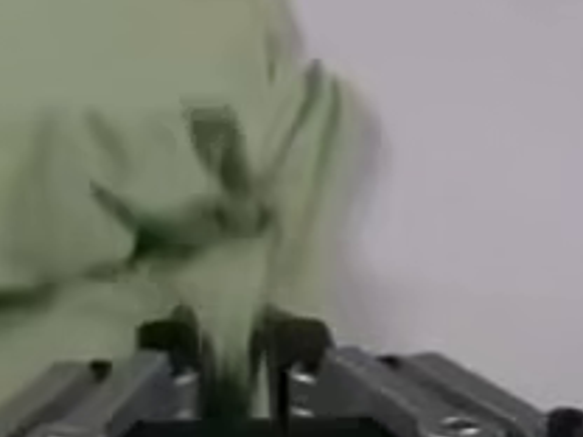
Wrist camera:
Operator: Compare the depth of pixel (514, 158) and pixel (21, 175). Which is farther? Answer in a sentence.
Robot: From the camera's viewpoint, the farther of pixel (514, 158) and pixel (21, 175) is pixel (514, 158).
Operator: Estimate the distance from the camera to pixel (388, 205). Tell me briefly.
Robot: Judging by eye, pixel (388, 205) is 37.2 cm from the camera.
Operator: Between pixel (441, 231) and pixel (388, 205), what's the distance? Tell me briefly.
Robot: The distance separating pixel (441, 231) and pixel (388, 205) is roughly 2.3 cm.
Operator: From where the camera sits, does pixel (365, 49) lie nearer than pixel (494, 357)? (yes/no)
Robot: No.
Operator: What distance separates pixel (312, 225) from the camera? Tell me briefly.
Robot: Along the camera's viewing axis, pixel (312, 225) is 33.5 cm out.
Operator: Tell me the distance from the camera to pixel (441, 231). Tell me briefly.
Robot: Looking through the camera, pixel (441, 231) is about 36.7 cm away.
